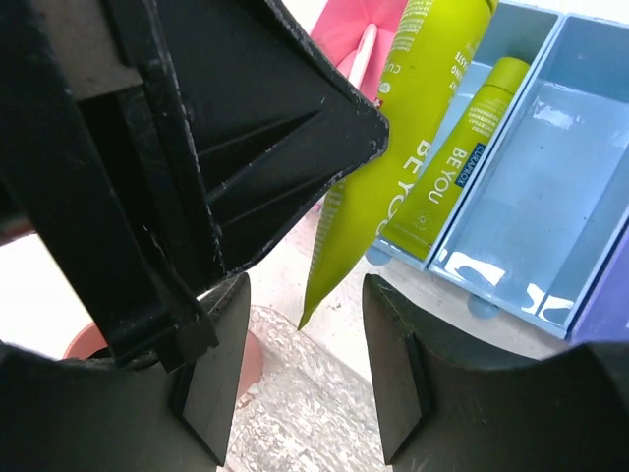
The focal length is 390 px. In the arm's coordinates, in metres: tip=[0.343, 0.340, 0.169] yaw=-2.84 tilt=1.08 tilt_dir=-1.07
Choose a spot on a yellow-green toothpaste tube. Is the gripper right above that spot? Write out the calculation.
Yellow-green toothpaste tube: at (439, 33)
Where the gripper would land: (304, 283)
Offset right in the image ≈ 0.054 m
Offset up in the image ≈ 0.076 m
Image right, in the arm's axes = (cos(yaw), sin(yaw)) = (cos(-2.84), sin(-2.84)) = (-0.955, -0.297)
Image up, in the arm's axes = (-sin(yaw), cos(yaw)) = (0.297, -0.955)
Move = offset right · image right + offset up · image up = 0.054 · (-0.955, -0.297) + 0.076 · (0.297, -0.955) = (-0.029, -0.089) m
Target = tip + move = (0.343, 0.340) + (-0.029, -0.089) = (0.314, 0.251) m
Length of the move = √((-0.029)² + (-0.089)²) = 0.094 m
Lined up (within 0.02 m)? 0.094 ≥ 0.02, so no
